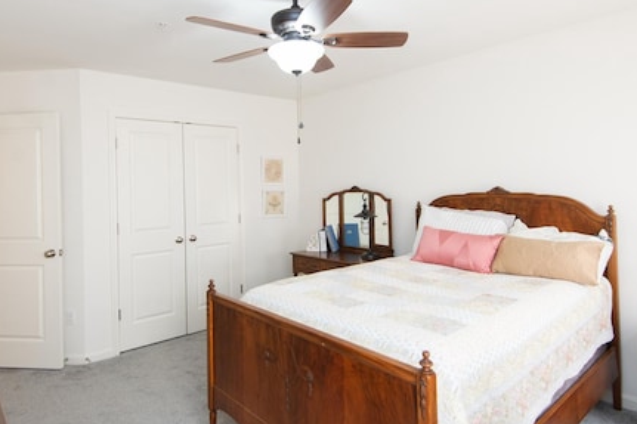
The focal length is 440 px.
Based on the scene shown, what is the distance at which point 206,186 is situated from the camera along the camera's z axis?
14.5ft

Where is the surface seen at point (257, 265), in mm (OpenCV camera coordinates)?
(-681, 579, 4914)

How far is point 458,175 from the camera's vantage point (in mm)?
3670

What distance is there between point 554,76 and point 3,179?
4.34 meters

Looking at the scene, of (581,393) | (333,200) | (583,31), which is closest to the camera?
(581,393)

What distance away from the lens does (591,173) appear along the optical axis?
296 cm

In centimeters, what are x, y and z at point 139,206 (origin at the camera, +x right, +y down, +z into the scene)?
(-165, -6, 398)

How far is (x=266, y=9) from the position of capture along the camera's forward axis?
2449mm

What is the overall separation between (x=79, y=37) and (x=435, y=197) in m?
3.00

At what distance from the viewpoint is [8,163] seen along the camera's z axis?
354cm

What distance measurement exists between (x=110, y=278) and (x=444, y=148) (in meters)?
3.10

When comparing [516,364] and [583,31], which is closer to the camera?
[516,364]

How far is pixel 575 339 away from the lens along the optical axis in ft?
7.62

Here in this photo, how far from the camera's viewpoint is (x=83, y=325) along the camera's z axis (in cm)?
370

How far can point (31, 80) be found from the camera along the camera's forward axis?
3583 mm

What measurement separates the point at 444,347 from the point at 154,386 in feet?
7.94

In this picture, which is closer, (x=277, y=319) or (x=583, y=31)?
(x=277, y=319)

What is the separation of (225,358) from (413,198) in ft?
7.49

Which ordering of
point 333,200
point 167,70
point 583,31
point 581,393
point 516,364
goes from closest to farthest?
1. point 516,364
2. point 581,393
3. point 583,31
4. point 167,70
5. point 333,200

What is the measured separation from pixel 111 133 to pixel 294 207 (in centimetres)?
220

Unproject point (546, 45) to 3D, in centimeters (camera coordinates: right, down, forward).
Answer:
(160, -118, 308)

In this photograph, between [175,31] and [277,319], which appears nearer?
[277,319]

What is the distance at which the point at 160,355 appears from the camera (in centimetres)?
384
